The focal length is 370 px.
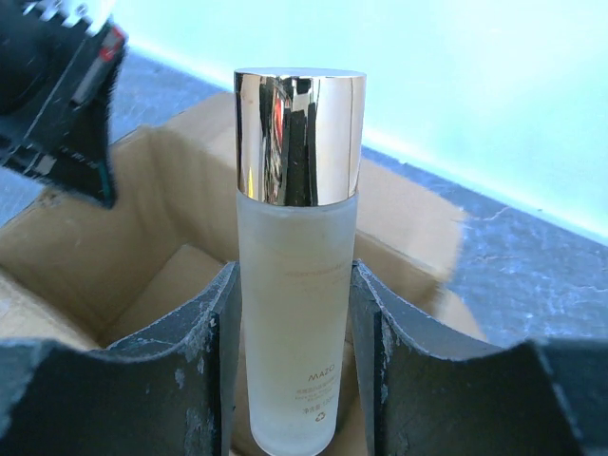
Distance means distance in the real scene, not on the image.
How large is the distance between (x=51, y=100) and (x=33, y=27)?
0.116 ft

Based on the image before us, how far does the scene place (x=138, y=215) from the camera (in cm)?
32.9

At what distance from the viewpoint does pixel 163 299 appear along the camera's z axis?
1.261ft

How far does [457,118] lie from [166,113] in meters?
0.427

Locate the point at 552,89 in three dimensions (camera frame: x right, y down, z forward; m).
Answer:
(0.295, -0.164, 0.433)

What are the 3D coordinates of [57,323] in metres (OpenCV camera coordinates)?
(-0.139, 0.054, 0.209)

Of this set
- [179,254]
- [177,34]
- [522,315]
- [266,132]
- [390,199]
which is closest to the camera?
[266,132]

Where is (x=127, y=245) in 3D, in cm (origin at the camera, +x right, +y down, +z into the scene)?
(-15.7, 1.5, 33.2)

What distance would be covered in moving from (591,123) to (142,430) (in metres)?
0.557

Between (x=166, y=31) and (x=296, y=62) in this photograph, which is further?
(x=166, y=31)

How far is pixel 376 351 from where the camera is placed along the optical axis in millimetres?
94

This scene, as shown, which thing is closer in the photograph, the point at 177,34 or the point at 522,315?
the point at 522,315

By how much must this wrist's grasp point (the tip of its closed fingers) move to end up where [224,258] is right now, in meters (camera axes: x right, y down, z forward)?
(-0.081, 0.014, 0.251)

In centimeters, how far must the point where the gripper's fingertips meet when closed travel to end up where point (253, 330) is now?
2.7

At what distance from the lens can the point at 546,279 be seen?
1.535 ft

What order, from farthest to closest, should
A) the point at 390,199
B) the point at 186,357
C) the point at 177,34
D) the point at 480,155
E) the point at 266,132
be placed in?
the point at 177,34, the point at 480,155, the point at 390,199, the point at 266,132, the point at 186,357

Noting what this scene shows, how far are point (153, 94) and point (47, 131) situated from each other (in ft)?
1.429

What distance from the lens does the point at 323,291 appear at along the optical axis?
0.129 metres

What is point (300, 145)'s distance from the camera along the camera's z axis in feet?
0.346

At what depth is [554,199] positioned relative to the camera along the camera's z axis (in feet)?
1.737

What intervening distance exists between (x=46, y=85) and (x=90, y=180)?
0.080 m

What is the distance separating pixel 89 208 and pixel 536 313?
483 millimetres

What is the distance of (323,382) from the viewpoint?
0.147m

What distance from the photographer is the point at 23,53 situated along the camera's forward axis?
18.2 cm

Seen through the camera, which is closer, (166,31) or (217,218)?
(217,218)

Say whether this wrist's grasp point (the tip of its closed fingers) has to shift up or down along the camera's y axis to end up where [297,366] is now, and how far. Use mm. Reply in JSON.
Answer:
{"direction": "down", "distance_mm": 33}

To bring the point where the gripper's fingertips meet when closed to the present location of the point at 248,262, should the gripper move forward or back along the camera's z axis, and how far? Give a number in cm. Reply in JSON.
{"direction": "back", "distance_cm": 2.0}
